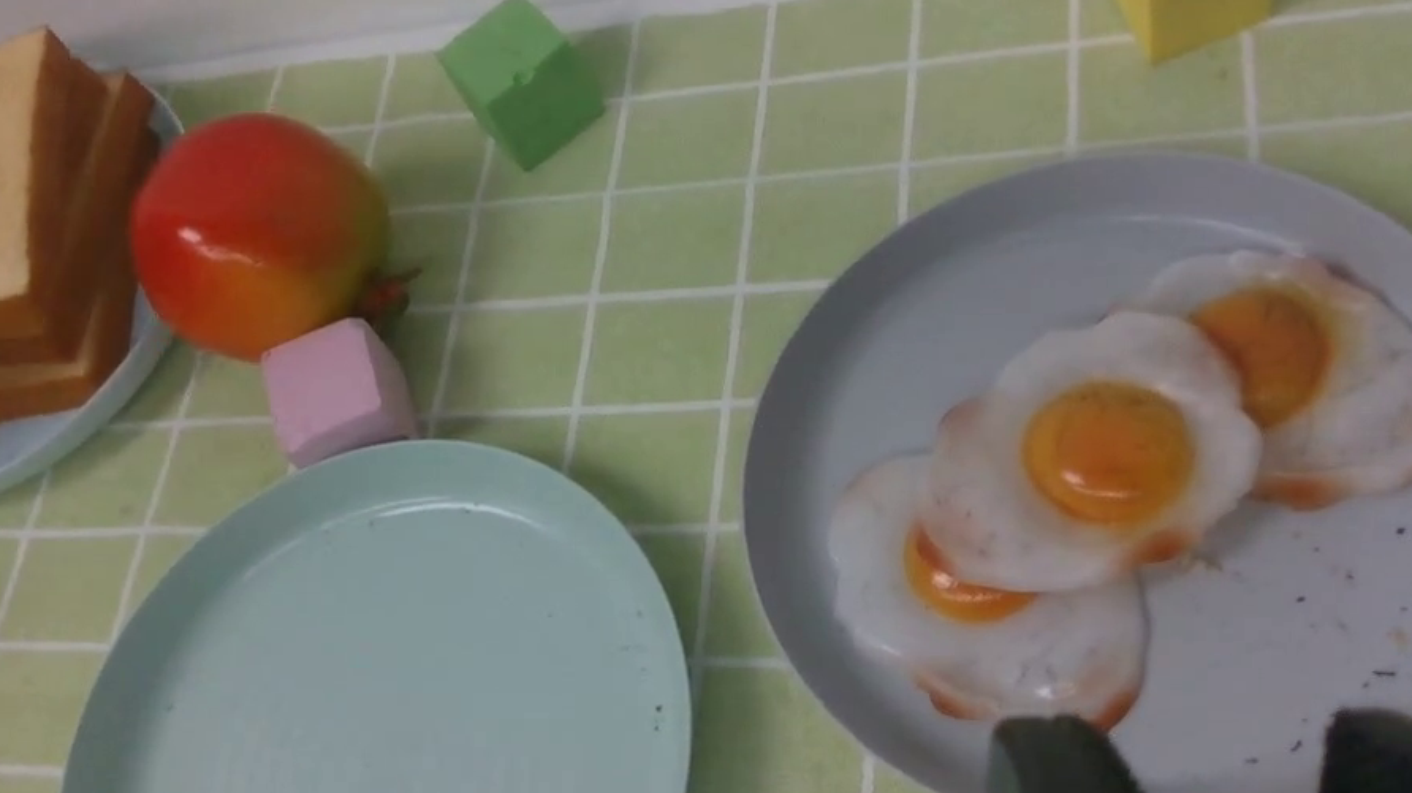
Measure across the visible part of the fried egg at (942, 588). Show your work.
True size ≈ 8.8 cm
Endpoints: (830, 521), (1133, 703)
Size in pixels = sqrt((1133 - 830)^2 + (703 - 521)^2) = 353 px
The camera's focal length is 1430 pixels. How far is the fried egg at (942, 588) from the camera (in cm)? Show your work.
Distance = focal length * true size / size in pixels = 1430 * 8.8 / 353 = 35.6 cm
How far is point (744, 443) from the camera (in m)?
0.413
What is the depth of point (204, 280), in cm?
42.5
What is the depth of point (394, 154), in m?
0.512
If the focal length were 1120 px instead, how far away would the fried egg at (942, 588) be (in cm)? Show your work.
Distance = focal length * true size / size in pixels = 1120 * 8.8 / 353 = 27.9 cm
